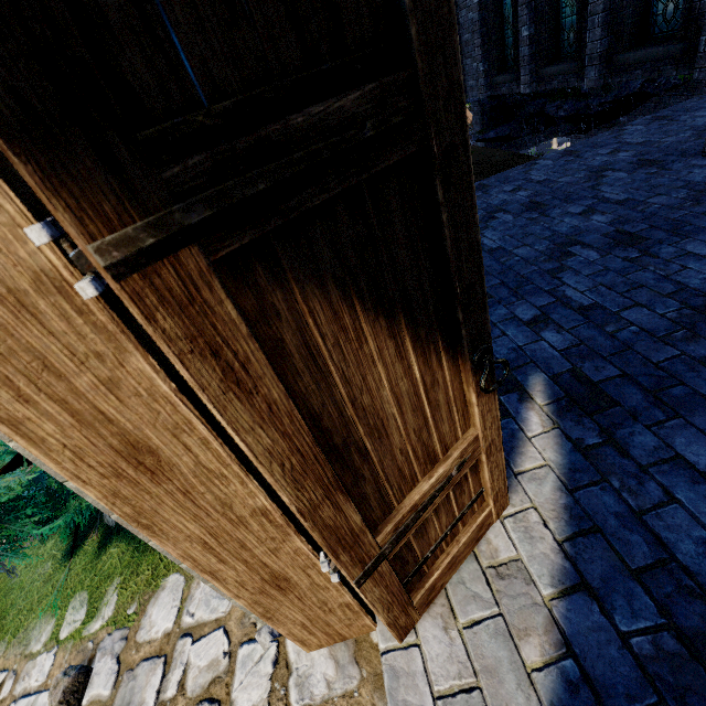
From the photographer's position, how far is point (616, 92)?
1106cm

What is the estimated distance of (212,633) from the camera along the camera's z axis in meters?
1.83

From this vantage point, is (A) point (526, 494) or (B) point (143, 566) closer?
(A) point (526, 494)

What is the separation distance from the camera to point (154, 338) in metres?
0.56

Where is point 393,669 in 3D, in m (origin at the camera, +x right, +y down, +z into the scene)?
(0.17, 1.32, 1.47)

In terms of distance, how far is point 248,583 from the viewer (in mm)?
1197

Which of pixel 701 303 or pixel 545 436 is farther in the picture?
pixel 701 303

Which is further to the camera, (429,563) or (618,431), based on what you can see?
(618,431)

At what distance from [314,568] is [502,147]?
793 inches

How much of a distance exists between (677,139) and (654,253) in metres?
3.21

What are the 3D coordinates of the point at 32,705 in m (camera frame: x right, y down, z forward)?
(-1.78, 1.96, 1.96)

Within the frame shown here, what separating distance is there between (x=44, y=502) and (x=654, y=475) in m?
3.61

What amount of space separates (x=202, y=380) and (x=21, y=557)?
2.43 m

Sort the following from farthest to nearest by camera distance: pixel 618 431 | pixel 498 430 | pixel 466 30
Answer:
1. pixel 466 30
2. pixel 618 431
3. pixel 498 430

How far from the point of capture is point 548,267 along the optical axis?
339 centimetres

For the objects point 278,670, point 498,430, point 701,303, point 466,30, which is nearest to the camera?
point 498,430

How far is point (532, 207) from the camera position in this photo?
4559 mm

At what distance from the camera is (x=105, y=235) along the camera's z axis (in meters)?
0.49

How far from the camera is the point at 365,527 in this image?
42.8 inches

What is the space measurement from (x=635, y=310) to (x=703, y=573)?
6.00 feet

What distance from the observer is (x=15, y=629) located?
2.42 meters

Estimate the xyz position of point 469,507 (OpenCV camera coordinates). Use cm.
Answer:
(53, 70, 160)

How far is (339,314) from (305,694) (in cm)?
172
